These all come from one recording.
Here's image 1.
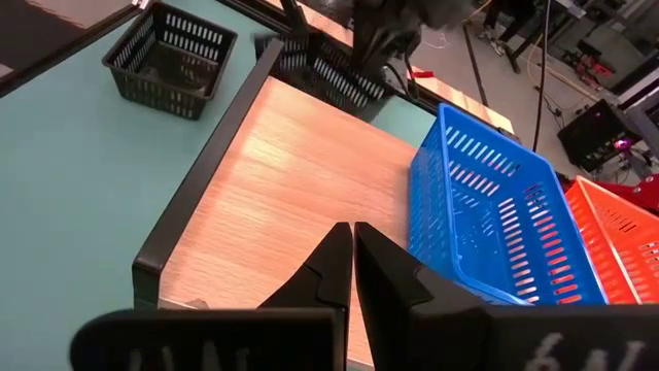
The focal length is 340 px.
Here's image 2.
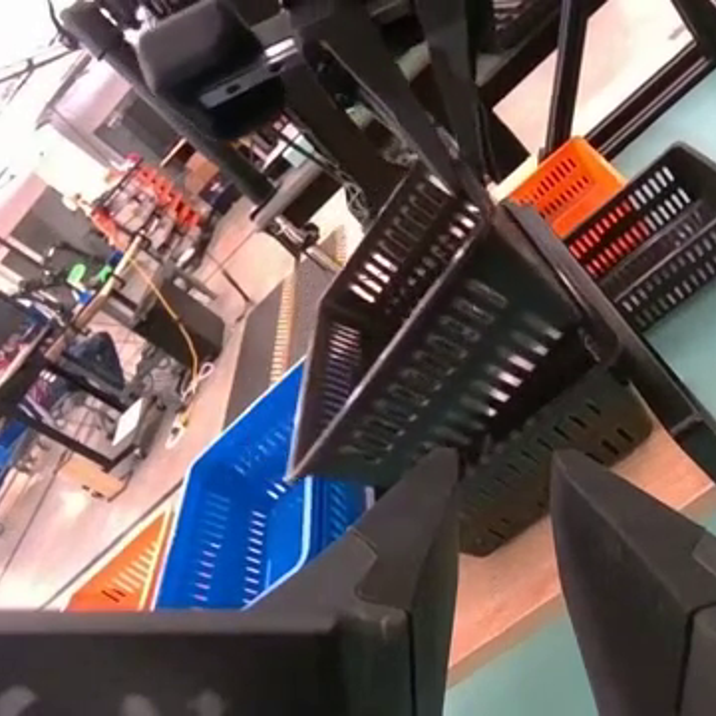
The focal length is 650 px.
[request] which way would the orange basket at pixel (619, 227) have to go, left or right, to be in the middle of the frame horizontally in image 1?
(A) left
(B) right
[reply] A
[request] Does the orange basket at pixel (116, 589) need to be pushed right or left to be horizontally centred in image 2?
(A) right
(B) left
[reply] A
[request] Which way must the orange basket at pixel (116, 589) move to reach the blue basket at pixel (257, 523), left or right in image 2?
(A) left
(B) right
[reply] B
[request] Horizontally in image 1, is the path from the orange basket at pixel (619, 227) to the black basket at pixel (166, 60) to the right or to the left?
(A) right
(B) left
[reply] B
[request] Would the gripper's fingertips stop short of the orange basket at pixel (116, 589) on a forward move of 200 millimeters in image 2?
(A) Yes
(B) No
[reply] A
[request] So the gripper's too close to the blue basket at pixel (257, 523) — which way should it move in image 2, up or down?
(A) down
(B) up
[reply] B
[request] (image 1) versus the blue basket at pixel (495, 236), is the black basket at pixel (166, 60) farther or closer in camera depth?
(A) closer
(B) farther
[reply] B
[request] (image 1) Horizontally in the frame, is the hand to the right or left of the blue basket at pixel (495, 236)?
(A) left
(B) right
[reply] A
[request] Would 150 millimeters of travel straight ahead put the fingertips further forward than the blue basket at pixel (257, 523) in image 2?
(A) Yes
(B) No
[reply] B
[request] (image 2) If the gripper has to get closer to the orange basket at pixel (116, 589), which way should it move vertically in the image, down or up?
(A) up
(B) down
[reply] B
